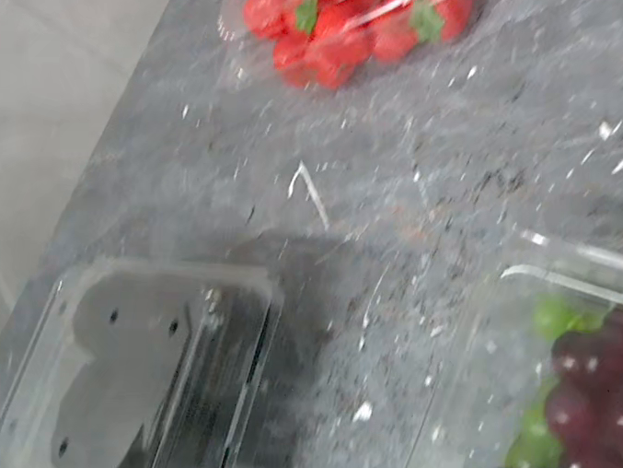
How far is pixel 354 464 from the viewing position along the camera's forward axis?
36.3cm

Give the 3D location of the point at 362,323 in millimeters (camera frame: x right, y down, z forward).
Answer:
(35, 51, 394)

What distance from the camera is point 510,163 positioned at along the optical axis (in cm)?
35.7

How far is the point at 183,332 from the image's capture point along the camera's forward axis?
362 millimetres

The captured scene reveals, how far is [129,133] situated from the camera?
703mm

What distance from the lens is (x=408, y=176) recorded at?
41.0 centimetres

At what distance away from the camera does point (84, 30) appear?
80.2 cm

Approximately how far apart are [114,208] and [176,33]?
0.200m

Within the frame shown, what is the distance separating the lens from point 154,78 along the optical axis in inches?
28.20

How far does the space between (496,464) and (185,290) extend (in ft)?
0.626

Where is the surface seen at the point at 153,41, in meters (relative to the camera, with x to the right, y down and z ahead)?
(-0.175, -0.211, 0.755)

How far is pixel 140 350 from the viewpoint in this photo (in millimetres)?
392

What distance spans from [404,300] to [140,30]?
61.1 centimetres

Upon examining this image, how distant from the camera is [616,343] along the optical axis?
21.1 centimetres

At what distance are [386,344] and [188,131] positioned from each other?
332 millimetres

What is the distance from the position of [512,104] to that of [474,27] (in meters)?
0.076

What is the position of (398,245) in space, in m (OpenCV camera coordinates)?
(0.057, 0.006, 0.395)

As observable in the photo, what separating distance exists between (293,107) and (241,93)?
3.23 inches
